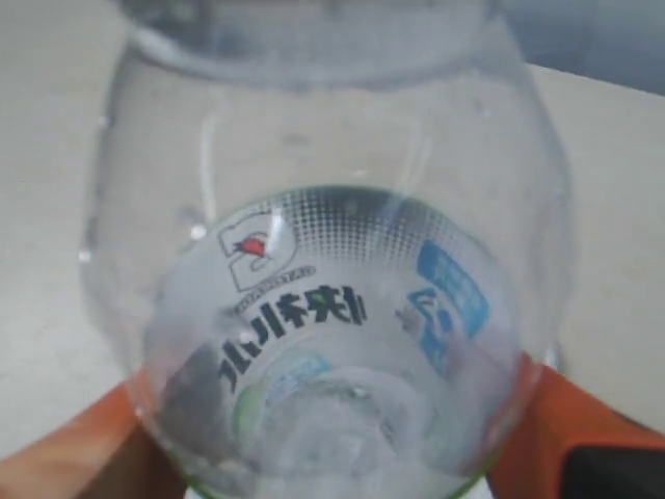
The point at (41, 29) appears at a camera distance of 60.5 cm.
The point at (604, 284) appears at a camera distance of 37.0 cm.
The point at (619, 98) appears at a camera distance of 47.9 cm.
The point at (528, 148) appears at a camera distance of 43.6 cm.
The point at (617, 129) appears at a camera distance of 45.7 cm.
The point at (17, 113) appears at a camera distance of 51.8 cm.
